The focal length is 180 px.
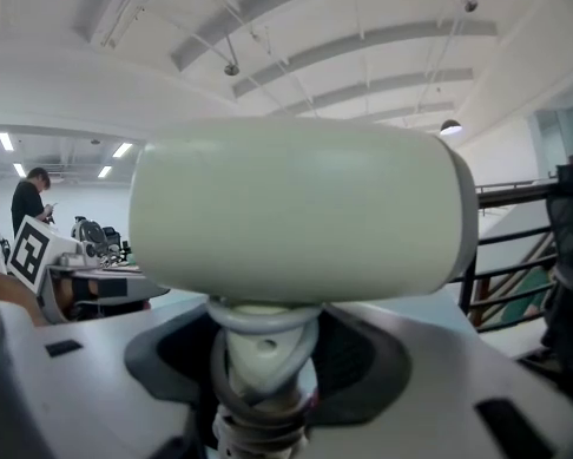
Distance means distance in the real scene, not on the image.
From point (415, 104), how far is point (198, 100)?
578.2cm

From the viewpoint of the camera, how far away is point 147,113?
1723mm

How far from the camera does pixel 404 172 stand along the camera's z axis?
0.050m

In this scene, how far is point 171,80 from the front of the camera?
1.925 metres

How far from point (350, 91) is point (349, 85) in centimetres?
15.5

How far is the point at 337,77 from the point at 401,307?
4.636m

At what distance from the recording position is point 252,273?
0.170ft

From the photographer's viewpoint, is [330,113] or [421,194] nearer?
[421,194]

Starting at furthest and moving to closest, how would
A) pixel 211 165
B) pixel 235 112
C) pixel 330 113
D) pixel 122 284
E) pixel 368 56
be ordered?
pixel 330 113 → pixel 235 112 → pixel 368 56 → pixel 122 284 → pixel 211 165

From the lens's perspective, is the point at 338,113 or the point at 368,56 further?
the point at 338,113

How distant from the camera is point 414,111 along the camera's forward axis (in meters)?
4.040

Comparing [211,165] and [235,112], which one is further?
[235,112]

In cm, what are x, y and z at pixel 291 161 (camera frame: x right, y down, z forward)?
(0.2, -1.9, 4.7)

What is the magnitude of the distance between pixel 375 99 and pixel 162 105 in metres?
5.041

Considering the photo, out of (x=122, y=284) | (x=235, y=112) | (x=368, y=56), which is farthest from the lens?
(x=235, y=112)

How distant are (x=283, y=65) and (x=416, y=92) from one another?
3.593 metres

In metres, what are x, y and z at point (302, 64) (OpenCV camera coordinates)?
(0.384, -3.138, 2.585)

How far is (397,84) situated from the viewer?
314.0cm

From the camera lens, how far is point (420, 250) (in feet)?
0.171

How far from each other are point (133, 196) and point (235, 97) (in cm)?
453.7

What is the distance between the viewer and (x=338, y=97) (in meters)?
3.791

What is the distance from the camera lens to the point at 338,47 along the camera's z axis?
2.232 metres

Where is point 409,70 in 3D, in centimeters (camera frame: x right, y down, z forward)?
(297.4, -351.1, 273.9)
